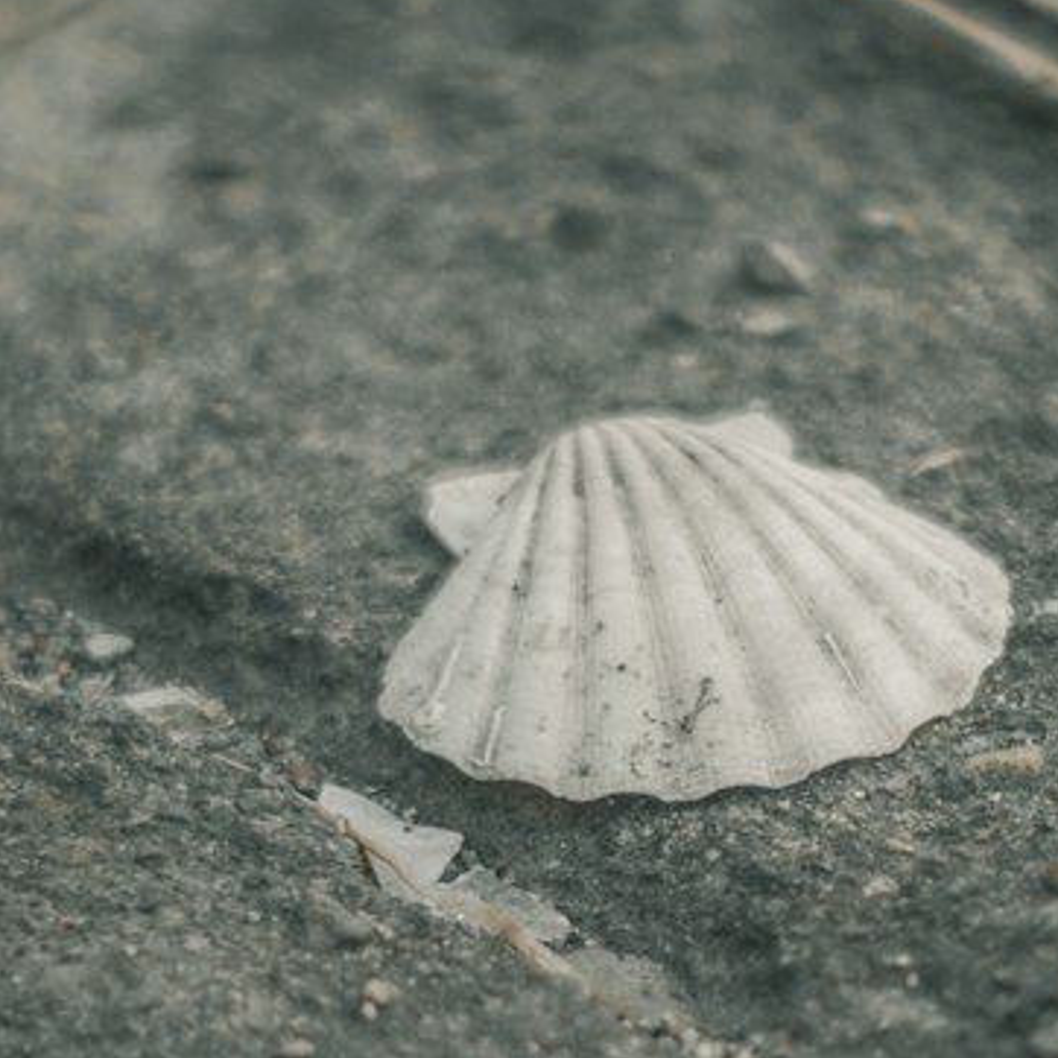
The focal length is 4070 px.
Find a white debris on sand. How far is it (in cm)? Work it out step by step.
Location: (436, 872)
Opposite edges: (314, 799), (559, 945)
Size in pixels = √((559 − 314)² + (945 − 799)²) = 285 px
Actual size ≈ 2.0 cm
Distance = focal length × actual size ÷ size in pixels = 4070 × 2.0 ÷ 285 = 28.6 cm
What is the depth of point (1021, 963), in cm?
26.7
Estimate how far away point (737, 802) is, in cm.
28.0
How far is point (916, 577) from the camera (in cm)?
28.8
